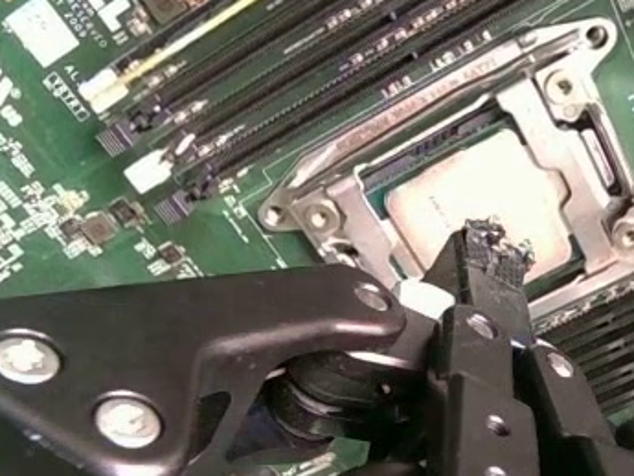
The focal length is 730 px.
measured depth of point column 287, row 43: 17.9 cm
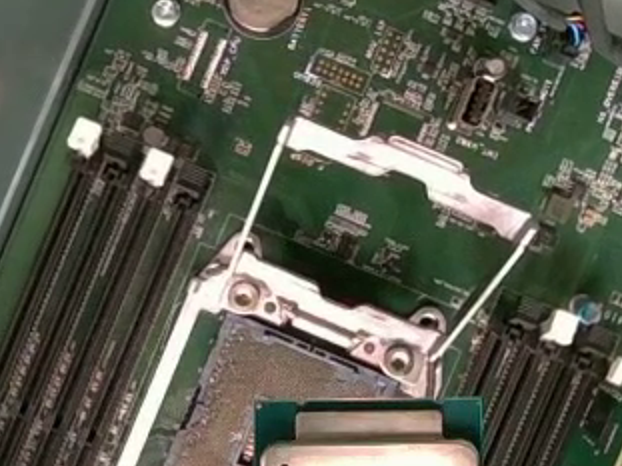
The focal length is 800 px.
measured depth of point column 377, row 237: 22.4 cm
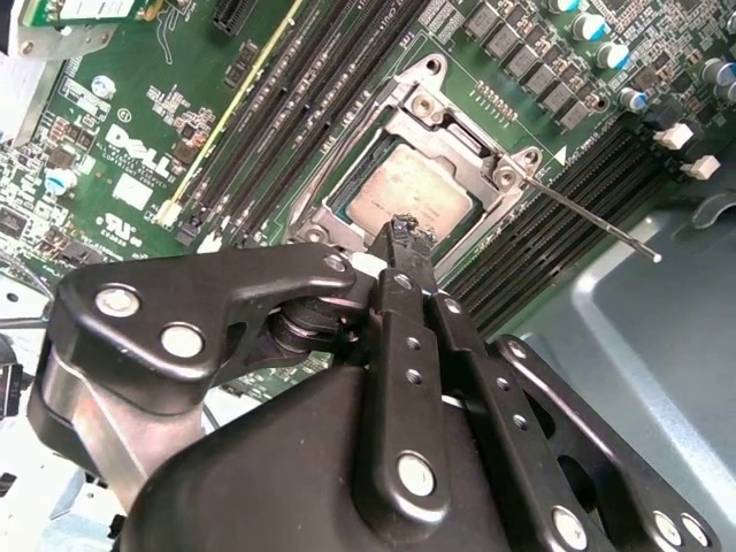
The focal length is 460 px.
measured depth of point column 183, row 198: 18.3 cm
